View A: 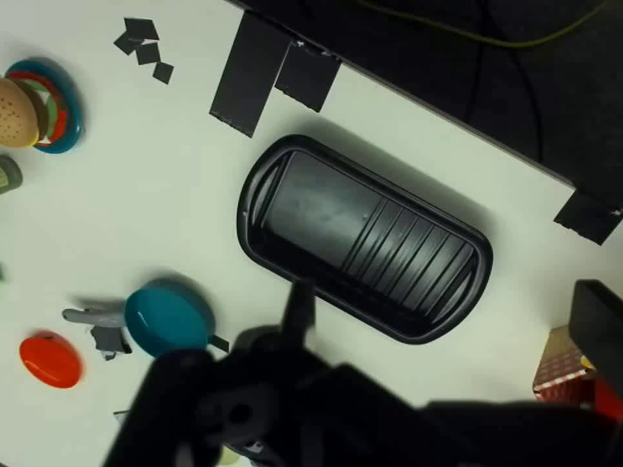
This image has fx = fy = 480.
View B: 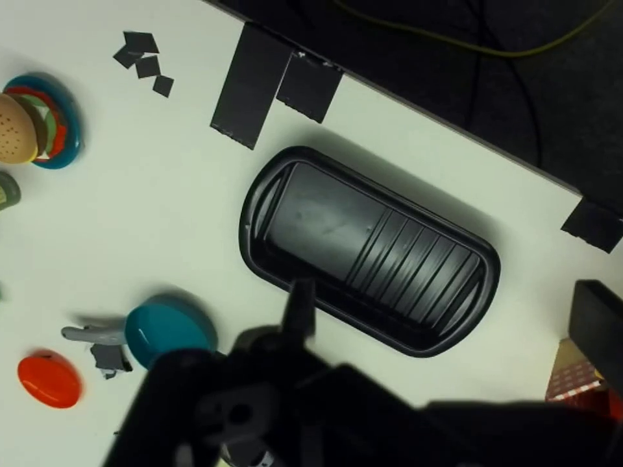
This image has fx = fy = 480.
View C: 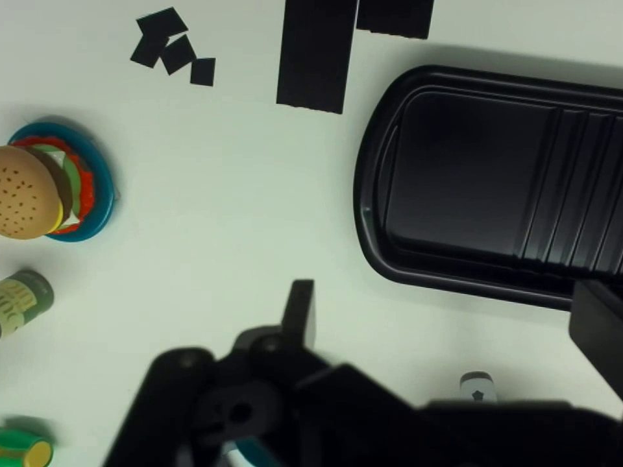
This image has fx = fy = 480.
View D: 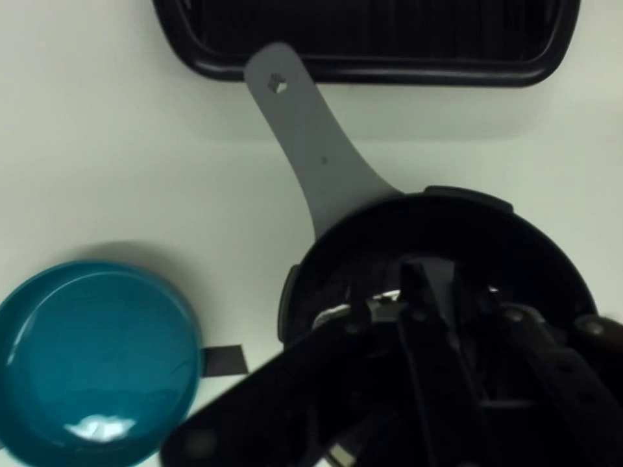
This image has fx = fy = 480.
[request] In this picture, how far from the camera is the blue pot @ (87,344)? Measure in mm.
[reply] The depth is 285 mm.
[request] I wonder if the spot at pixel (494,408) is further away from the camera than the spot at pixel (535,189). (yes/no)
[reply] No
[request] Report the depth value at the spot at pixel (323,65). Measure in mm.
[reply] That's 267 mm.
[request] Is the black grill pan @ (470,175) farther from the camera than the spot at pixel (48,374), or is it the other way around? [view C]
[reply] The spot at pixel (48,374), by depth.
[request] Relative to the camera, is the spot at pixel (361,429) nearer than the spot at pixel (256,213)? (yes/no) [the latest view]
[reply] Yes
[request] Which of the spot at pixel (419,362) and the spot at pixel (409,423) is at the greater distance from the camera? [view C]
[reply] My answer is the spot at pixel (419,362).
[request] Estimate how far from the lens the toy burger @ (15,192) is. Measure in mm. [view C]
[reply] The depth is 348 mm.
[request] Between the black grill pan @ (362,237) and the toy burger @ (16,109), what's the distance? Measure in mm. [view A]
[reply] They're about 358 mm apart.
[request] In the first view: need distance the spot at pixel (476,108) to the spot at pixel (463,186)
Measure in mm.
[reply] About 793 mm.
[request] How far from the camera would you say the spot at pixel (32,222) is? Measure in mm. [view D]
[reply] Roughly 288 mm from the viewpoint.
